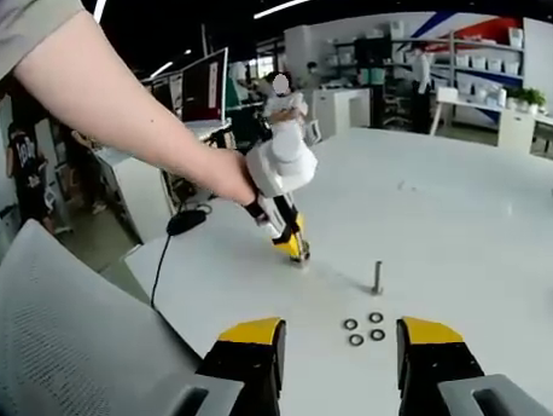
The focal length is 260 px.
Prompt: From the camera's viewpoint, is the point at (x=291, y=302) closer in than the point at (x=365, y=111)? Answer yes or no.
Response: yes

Prompt: Compute the depth of the point at (x=444, y=74) in camera coordinates. Give it in m.
Response: 3.778 m

Prompt: Out of the point at (x=147, y=120) and the point at (x=396, y=122), which is closer in?
Response: the point at (x=147, y=120)

Prompt: Of the point at (x=336, y=148) and the point at (x=226, y=304), which sits deeper in the scene?
Response: the point at (x=336, y=148)

Prompt: How far are the point at (x=226, y=304) and the point at (x=291, y=302) from each other (m)?
Response: 0.101 m

